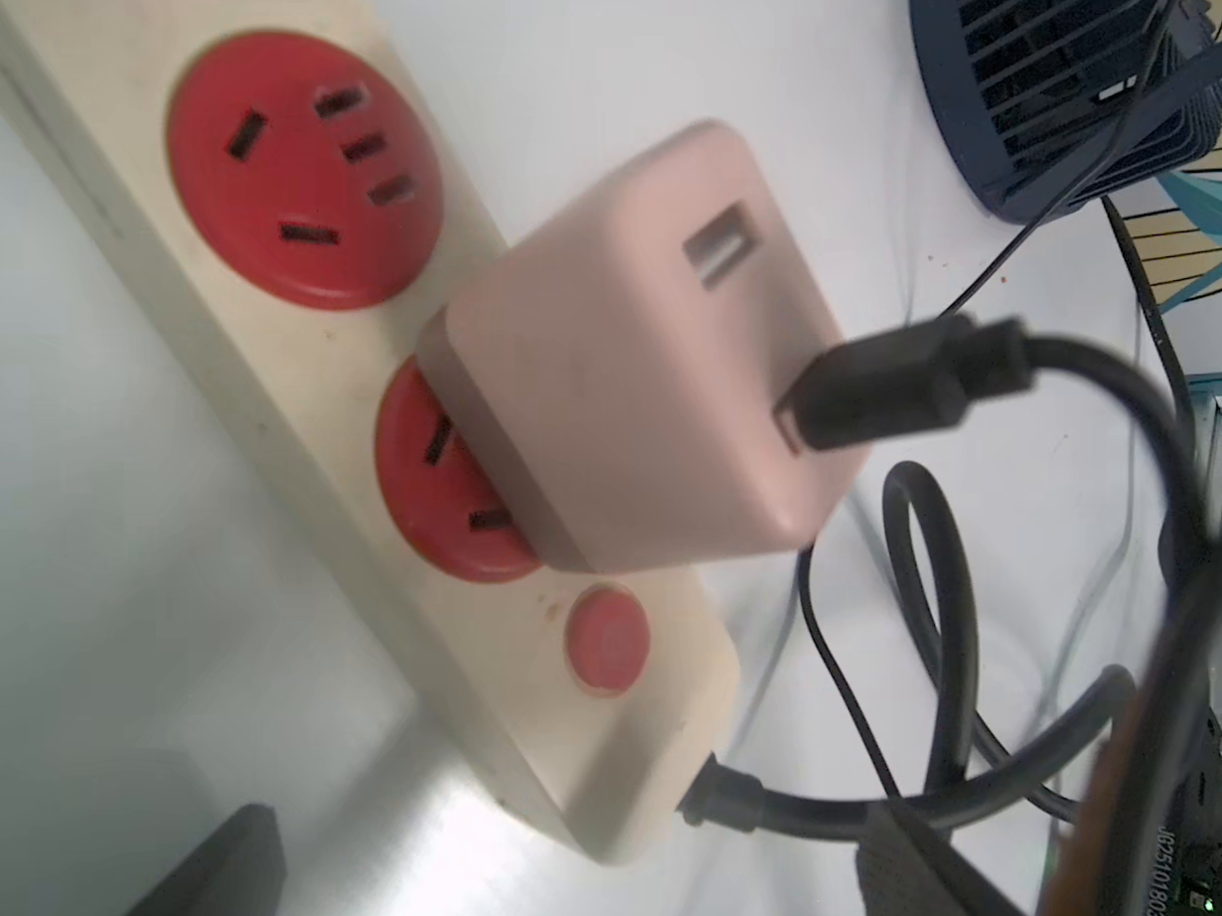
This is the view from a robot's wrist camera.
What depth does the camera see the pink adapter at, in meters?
0.065 meters

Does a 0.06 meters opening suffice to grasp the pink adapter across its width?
yes

